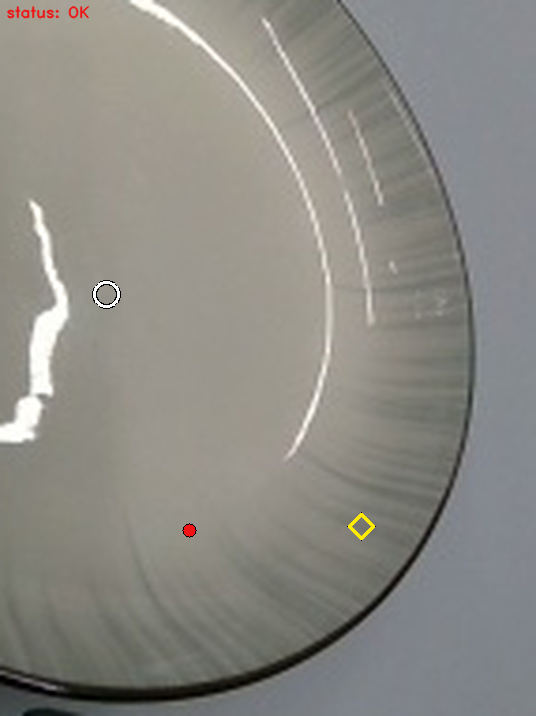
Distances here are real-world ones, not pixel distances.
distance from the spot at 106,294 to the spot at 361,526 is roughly 6.9 centimetres
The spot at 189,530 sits 16.2 centimetres from the camera.
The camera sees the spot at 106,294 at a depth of 16.8 centimetres.
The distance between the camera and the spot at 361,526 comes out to 16.7 centimetres.
